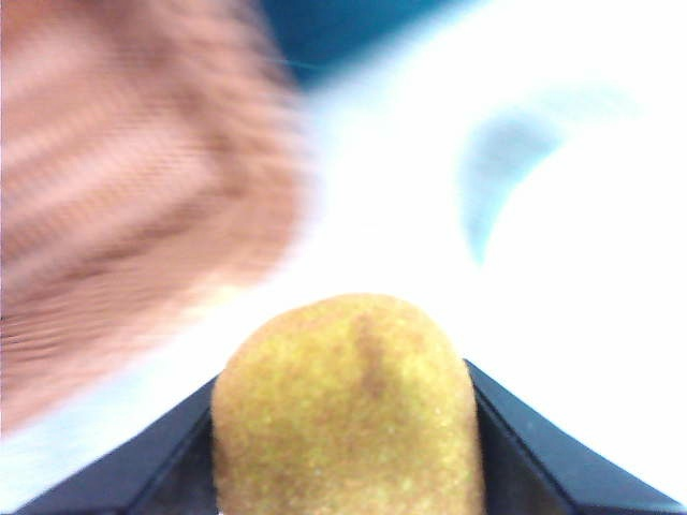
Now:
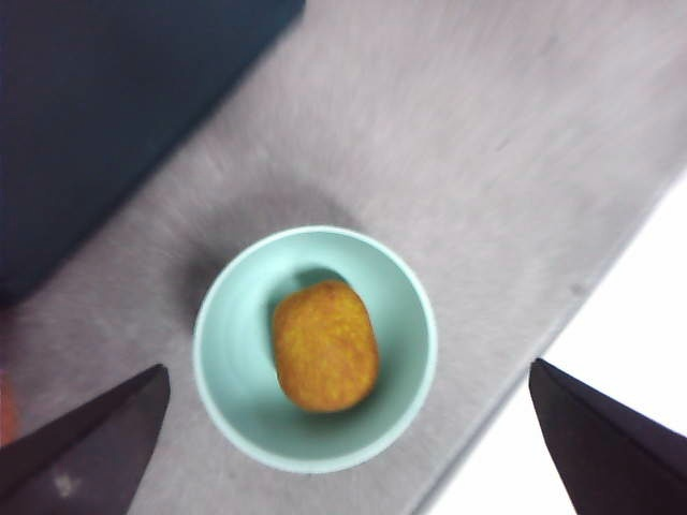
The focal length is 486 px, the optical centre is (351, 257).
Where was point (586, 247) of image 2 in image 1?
out of view
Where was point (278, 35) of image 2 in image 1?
out of view
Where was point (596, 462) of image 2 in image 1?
on the gripper
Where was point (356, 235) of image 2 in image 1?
out of view
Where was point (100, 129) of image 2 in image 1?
out of view
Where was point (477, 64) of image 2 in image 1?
out of view
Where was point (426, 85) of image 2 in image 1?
out of view
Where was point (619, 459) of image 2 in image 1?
on the gripper
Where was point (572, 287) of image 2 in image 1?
out of view
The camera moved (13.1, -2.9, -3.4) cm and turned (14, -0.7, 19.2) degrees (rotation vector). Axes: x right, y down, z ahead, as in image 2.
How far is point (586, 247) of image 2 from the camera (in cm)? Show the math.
Same point in image 1: out of view, so can't triangulate
Depth by eye ≈ 32.7 cm
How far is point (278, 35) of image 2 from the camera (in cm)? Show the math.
Same point in image 1: out of view, so can't triangulate
Depth by eye ≈ 29.6 cm
